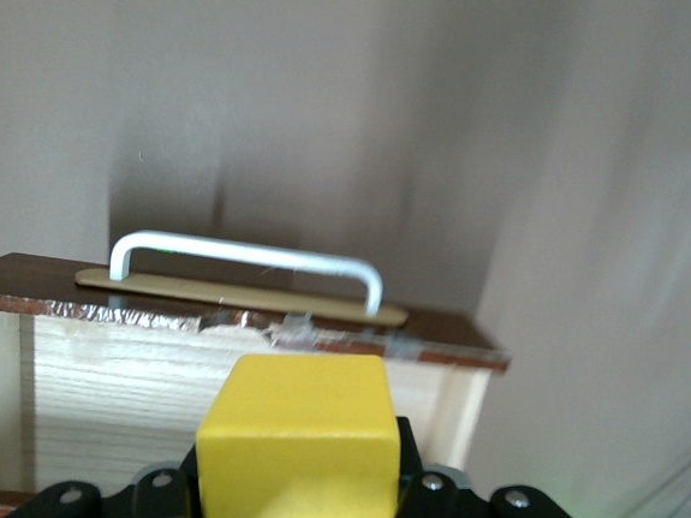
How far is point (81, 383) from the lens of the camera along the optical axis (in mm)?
330

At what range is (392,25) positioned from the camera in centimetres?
39.1

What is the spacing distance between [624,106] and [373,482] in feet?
1.453

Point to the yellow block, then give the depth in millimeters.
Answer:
[295,444], 113 millimeters

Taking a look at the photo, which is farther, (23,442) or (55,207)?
(55,207)

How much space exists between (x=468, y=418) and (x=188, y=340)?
20.6 centimetres

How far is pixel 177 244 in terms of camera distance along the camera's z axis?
281 mm

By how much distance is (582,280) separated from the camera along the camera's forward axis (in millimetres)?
475

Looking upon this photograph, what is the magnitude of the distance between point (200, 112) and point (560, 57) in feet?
1.041

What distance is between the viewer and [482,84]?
0.410 m

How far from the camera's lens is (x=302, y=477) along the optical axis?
0.114 metres

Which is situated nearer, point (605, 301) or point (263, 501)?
point (263, 501)

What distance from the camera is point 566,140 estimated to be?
0.431 m

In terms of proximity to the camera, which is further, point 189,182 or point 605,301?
point 605,301

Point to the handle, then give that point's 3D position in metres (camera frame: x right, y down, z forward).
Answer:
(246, 254), at (-0.060, -0.003, 0.284)

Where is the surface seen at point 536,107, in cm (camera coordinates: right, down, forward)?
(17.1, -13.6, 42.0)

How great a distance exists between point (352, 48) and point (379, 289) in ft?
0.730

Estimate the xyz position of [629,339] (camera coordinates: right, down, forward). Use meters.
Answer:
(0.308, 0.088, 0.501)

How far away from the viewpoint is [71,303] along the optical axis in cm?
25.2
